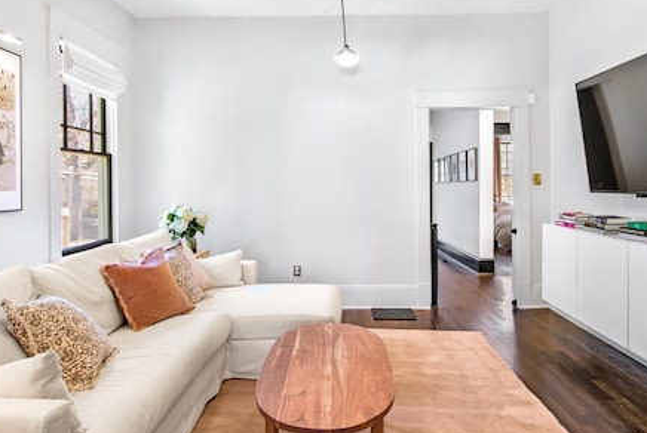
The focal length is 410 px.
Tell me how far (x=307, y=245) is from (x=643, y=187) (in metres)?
2.85

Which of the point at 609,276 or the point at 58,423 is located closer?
the point at 58,423

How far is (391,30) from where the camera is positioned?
4085mm

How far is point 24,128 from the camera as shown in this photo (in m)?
2.78

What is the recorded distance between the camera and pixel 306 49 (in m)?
4.14

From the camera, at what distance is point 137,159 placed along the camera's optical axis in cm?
427

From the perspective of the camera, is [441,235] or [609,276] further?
[441,235]

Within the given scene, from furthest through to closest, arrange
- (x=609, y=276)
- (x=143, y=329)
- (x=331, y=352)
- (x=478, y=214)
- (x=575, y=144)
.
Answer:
(x=478, y=214)
(x=575, y=144)
(x=609, y=276)
(x=143, y=329)
(x=331, y=352)

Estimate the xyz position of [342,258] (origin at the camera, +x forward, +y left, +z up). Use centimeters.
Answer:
(427, -20, -43)

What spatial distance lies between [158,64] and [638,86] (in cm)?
415

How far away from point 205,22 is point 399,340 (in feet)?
11.8

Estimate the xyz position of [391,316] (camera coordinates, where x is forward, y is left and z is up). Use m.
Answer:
(3.97, -0.65, -0.96)

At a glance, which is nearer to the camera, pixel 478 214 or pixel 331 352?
pixel 331 352

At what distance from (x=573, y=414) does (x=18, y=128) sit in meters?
3.76

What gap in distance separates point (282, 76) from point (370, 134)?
1.07m

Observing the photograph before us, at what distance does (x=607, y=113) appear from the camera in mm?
2967

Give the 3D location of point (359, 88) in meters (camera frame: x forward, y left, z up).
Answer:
(4.14, -0.37, 1.32)

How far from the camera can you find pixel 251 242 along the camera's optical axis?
4280 mm

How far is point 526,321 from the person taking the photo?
3.80 m

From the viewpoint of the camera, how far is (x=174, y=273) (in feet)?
9.26

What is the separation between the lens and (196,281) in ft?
9.91

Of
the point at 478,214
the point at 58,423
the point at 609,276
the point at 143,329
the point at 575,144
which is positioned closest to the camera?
the point at 58,423

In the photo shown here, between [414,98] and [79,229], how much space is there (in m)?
3.35
